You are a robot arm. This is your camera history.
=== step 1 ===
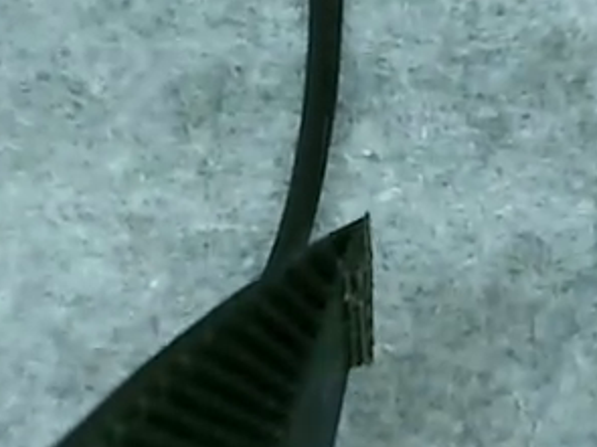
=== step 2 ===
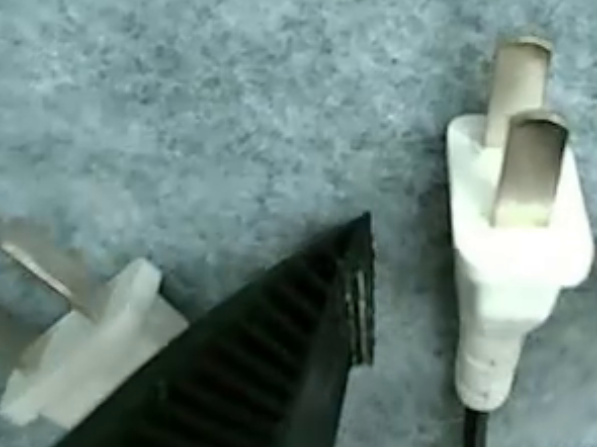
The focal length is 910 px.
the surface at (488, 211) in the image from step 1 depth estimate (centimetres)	13.4
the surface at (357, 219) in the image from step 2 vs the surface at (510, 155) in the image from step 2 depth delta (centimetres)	2.8
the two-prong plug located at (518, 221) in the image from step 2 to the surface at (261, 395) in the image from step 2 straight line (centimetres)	3.3
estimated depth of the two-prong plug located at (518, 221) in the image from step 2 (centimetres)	9.8
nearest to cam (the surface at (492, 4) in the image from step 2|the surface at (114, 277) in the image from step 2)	surface at (492, 4) in the image from step 2
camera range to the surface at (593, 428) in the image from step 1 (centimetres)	15.2
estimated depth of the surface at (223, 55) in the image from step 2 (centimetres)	10.9
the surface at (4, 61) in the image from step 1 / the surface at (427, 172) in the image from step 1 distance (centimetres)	6.1
